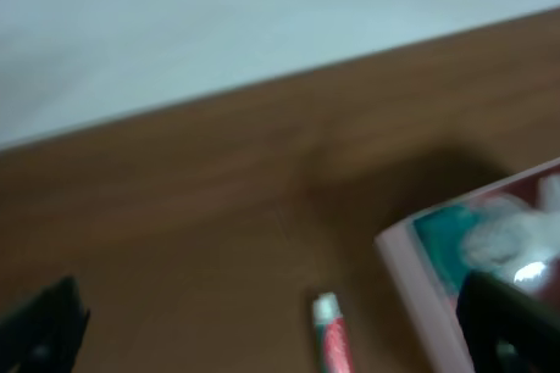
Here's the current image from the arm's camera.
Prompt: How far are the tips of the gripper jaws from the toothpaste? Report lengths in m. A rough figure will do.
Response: 0.33

